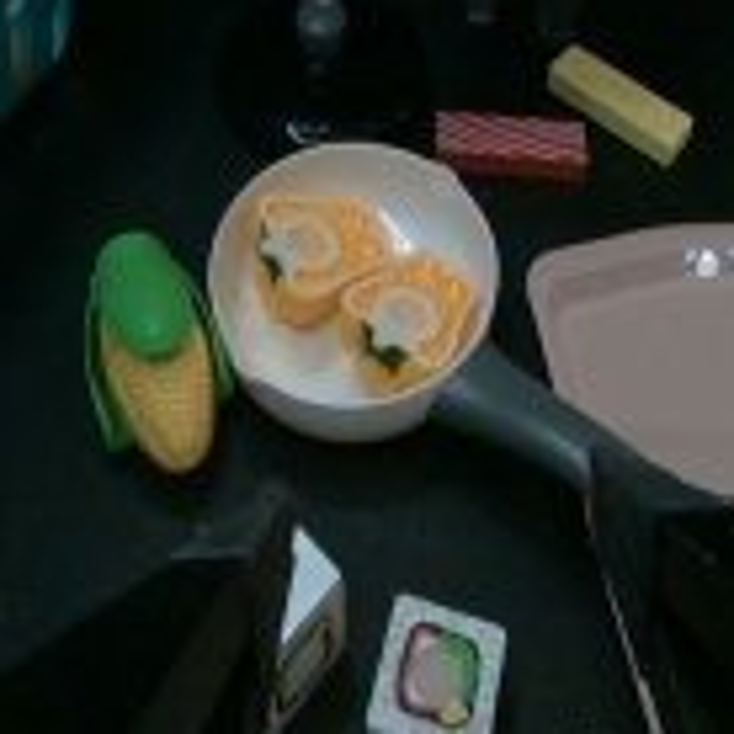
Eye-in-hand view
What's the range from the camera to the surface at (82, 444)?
33.5 cm
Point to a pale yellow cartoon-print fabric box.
No pale yellow cartoon-print fabric box in view, so I can't say.
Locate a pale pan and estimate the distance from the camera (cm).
(348, 263), 35.4 cm
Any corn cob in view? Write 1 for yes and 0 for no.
1
